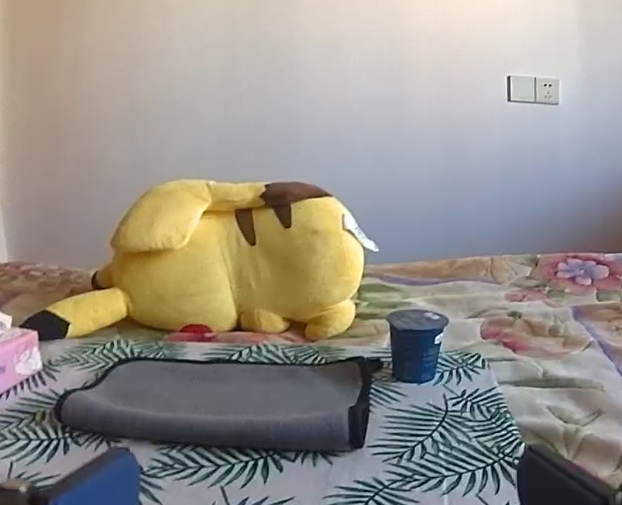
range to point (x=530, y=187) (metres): 1.69
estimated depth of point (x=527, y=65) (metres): 1.62
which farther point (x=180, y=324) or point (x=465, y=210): point (x=465, y=210)
